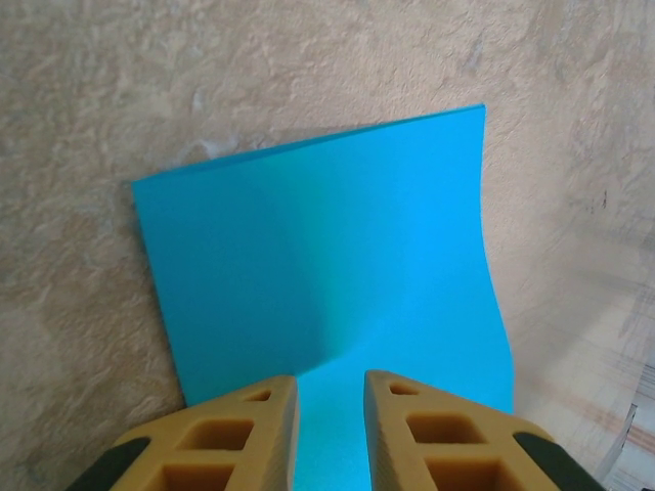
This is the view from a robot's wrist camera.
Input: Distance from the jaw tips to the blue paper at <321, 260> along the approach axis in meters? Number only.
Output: 0.009
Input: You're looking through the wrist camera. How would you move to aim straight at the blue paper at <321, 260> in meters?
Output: left by 0.001, up by 0.030
